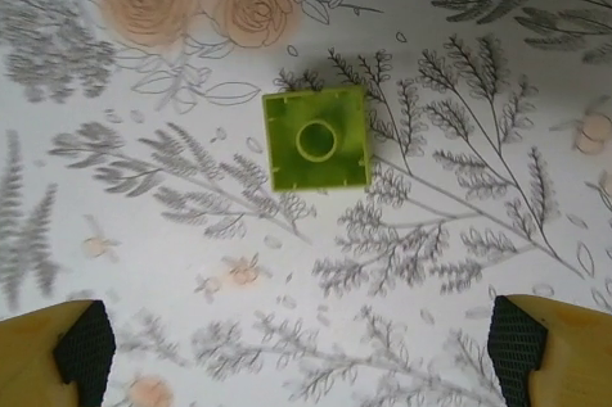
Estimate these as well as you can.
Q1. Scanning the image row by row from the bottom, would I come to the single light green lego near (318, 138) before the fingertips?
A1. no

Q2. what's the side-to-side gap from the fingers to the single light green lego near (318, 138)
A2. right by 0.7 cm

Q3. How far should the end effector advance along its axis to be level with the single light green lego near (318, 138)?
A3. 7.4 cm

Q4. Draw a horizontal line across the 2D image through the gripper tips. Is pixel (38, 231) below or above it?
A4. above

